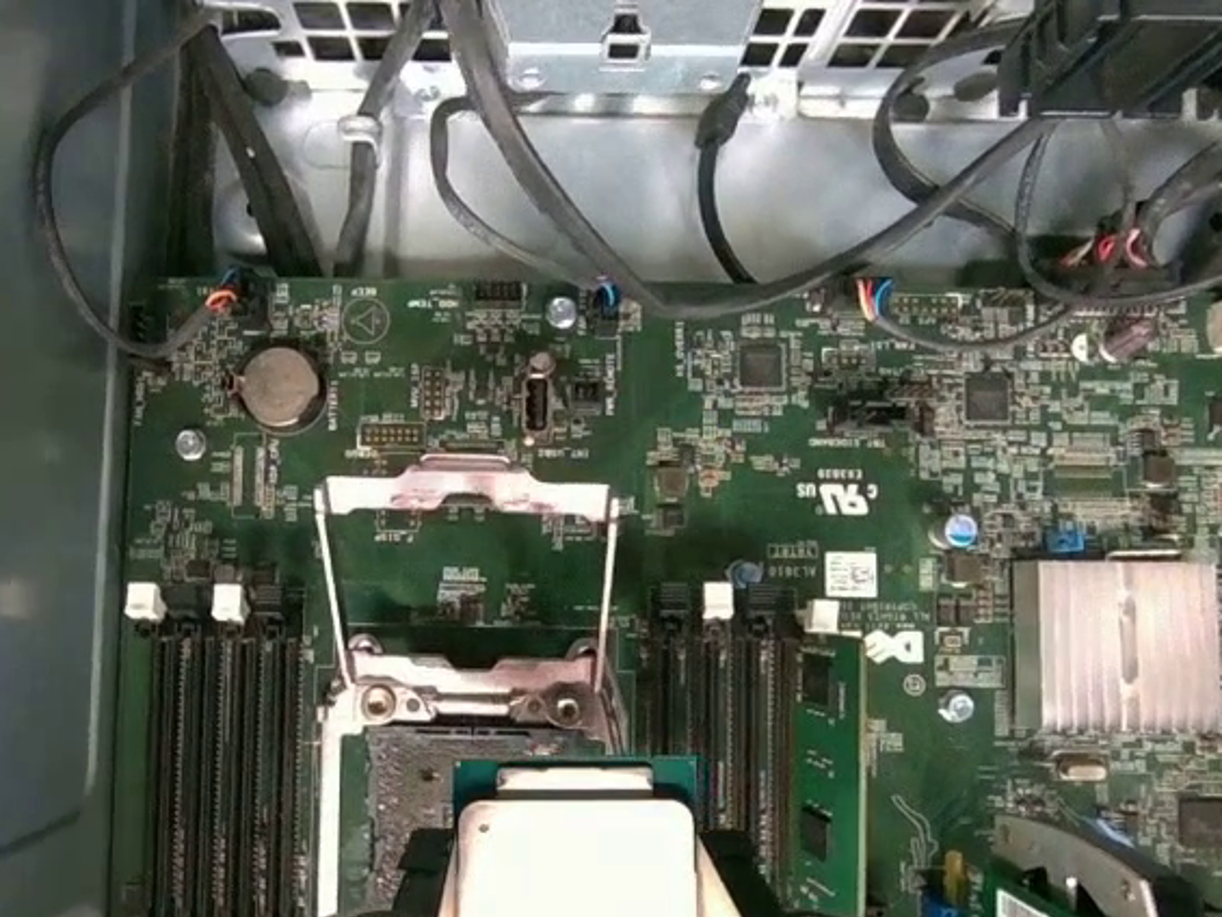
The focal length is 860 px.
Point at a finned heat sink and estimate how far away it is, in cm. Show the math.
Location: (1114, 636)
Edge pixels: (1118, 561), (1118, 732)
Apparent size = 732 − 561 = 171 px
True size ≈ 4.1 cm
Depth = focal length × true size ÷ apparent size = 860 × 4.1 ÷ 171 = 20.6 cm
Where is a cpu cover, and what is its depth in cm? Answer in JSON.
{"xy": [468, 494], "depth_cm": 21.7}
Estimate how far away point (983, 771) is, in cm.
21.2
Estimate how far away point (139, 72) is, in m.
0.202
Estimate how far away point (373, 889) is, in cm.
21.0
